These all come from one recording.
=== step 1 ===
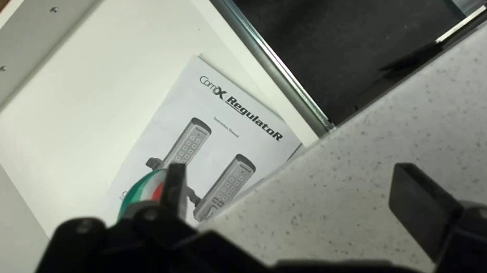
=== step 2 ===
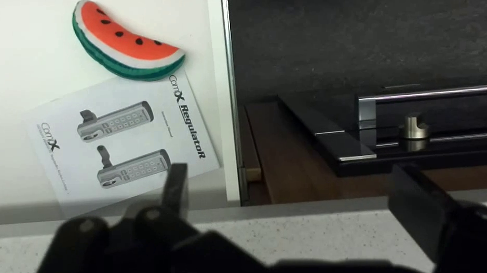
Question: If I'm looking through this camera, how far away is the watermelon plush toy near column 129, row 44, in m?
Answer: 0.414 metres

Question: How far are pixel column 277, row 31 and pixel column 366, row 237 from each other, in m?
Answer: 0.904 metres

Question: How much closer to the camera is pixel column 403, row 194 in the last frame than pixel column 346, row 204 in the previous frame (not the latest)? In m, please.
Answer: 0.082 metres

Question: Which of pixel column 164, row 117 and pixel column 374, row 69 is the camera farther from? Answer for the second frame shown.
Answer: Pixel column 374, row 69

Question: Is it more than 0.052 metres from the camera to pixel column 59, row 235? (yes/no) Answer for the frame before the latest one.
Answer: Yes

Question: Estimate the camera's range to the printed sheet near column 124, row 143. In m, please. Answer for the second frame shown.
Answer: 0.468 metres

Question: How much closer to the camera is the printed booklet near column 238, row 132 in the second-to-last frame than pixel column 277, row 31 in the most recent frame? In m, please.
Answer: 0.732 metres

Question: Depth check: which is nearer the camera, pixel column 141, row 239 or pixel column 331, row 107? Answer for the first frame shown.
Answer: Pixel column 141, row 239

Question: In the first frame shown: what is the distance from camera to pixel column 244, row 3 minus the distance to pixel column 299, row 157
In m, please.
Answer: 0.870 metres

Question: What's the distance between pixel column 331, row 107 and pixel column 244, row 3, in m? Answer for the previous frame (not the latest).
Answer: 0.395 metres

